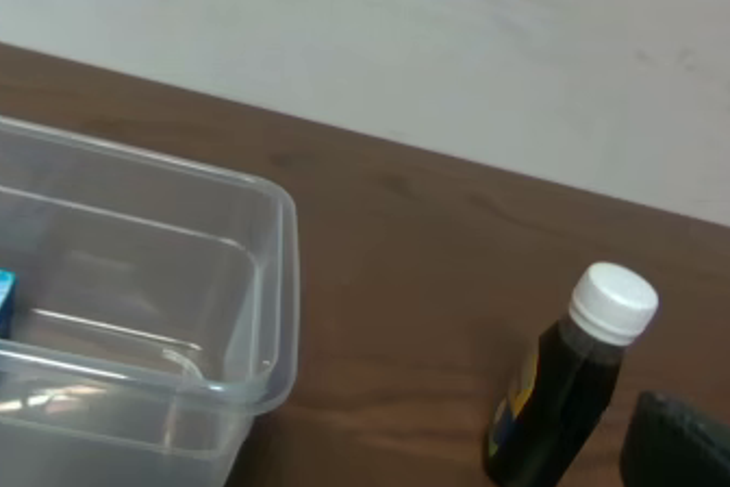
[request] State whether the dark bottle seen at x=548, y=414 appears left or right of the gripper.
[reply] right
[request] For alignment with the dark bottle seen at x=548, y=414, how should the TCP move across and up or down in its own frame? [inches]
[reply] 4.6 inches to the right, 5.5 inches down
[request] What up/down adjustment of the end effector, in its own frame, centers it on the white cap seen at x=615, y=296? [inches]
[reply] 3.3 inches down
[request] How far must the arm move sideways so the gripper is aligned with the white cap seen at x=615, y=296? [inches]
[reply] 5.3 inches to the right
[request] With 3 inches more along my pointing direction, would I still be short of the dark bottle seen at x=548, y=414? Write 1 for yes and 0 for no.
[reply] 1
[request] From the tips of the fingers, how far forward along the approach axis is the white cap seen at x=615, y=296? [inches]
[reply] 6.4 inches
